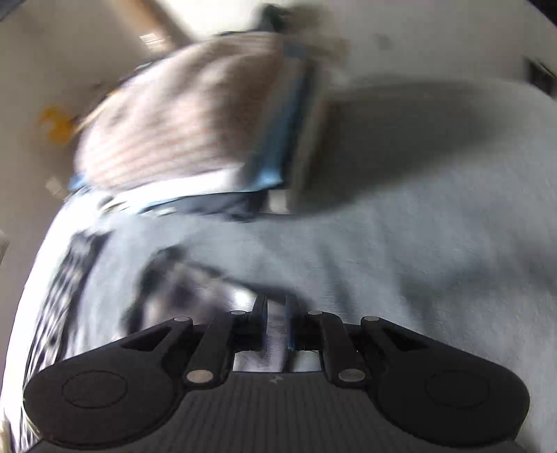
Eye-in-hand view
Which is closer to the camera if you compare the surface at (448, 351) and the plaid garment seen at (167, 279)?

the surface at (448, 351)

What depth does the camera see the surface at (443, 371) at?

5.3 centimetres

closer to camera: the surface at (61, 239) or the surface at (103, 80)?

the surface at (61, 239)

